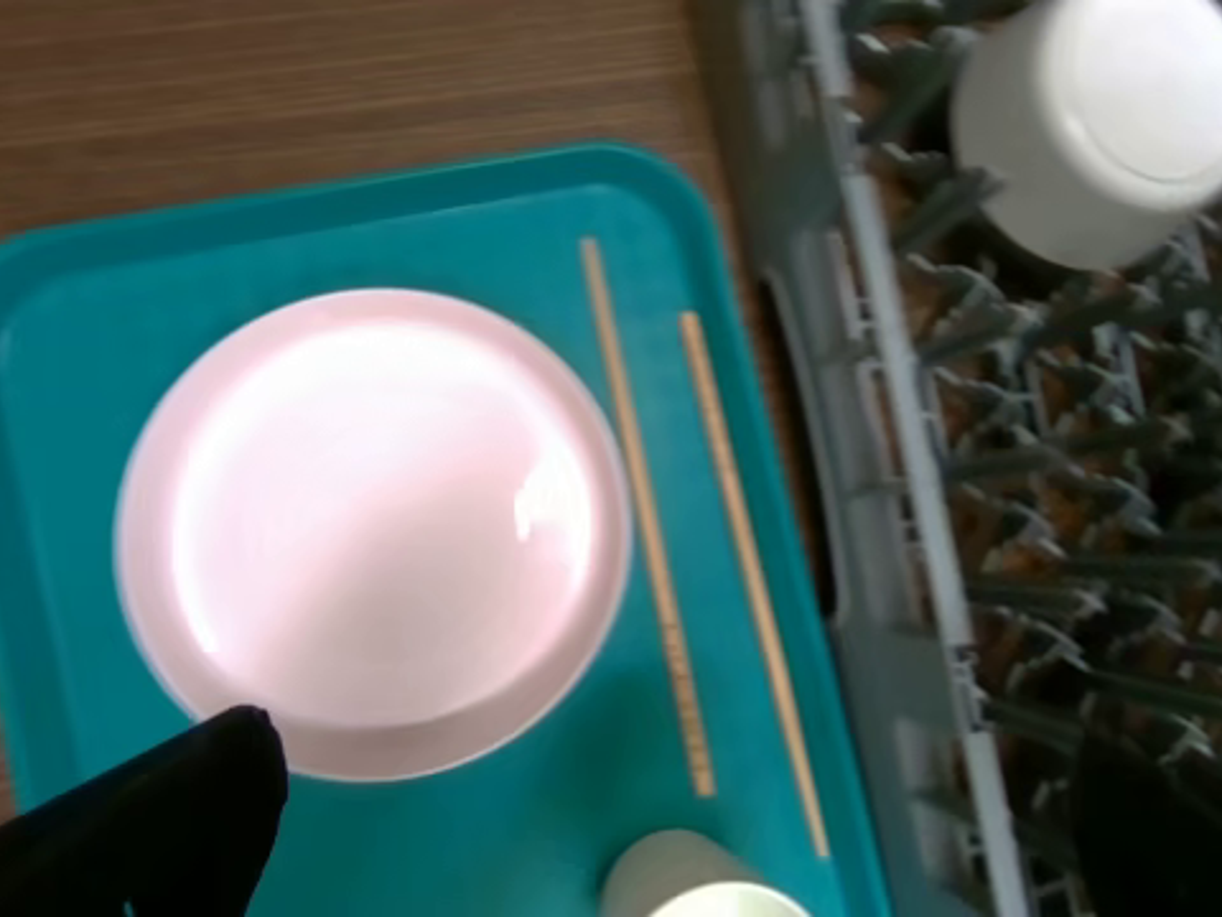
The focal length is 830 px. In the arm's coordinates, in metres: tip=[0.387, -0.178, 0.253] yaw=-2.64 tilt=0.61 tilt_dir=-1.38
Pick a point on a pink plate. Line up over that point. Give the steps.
Pink plate: pixel (375, 508)
Where the gripper would land: (549, 615)
Gap right in the image ≈ -0.069 m
Gap up in the image ≈ 0.042 m
Image right, in the arm's axes = (cos(yaw), sin(yaw)) = (cos(-2.64), sin(-2.64)) = (-0.877, -0.481)
Image up, in the arm's axes = (-sin(yaw), cos(yaw)) = (0.481, -0.877)
Move = gap right * image right + gap up * image up = -0.069 * (-0.877, -0.481) + 0.042 * (0.481, -0.877) = (0.081, -0.004) m
Goal = tip + move = (0.387, -0.178) + (0.081, -0.004) = (0.468, -0.182) m
Distance to move = sqrt(0.081^2 + (-0.004)^2) = 0.081 m
Lined up already (within 0.02 m)? 0.081 >= 0.02, so no
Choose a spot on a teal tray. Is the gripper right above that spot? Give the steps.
Teal tray: pixel (92, 304)
Where the gripper would land: (549, 615)
Gap right in the image ≈ -0.179 m
Gap up in the image ≈ 0.120 m
Image right, in the arm's axes = (cos(yaw), sin(yaw)) = (cos(-2.64), sin(-2.64)) = (-0.877, -0.481)
Image up, in the arm's axes = (-sin(yaw), cos(yaw)) = (0.481, -0.877)
Move = gap right * image right + gap up * image up = -0.179 * (-0.877, -0.481) + 0.120 * (0.481, -0.877) = (0.215, -0.019) m
Goal = tip + move = (0.387, -0.178) + (0.215, -0.019) = (0.602, -0.197) m
Distance to move = sqrt(0.215^2 + (-0.019)^2) = 0.216 m
Lined up (within 0.02 m)? 0.216 >= 0.02, so no
